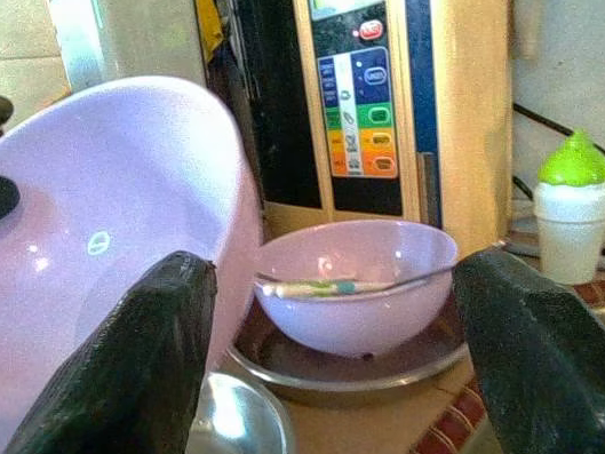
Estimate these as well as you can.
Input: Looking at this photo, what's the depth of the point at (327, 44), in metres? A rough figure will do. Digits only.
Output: 0.37
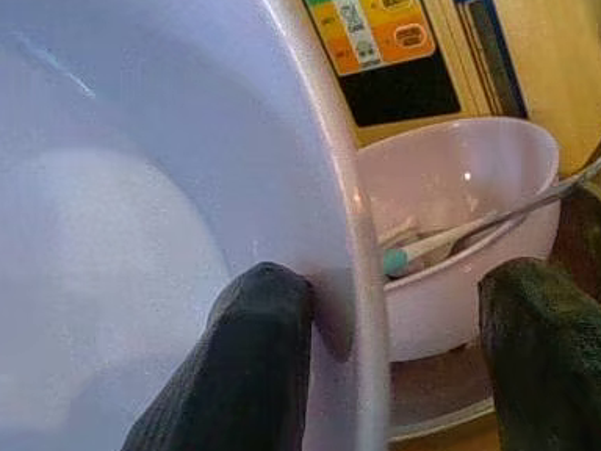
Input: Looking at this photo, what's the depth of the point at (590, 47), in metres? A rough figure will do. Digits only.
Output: 0.31
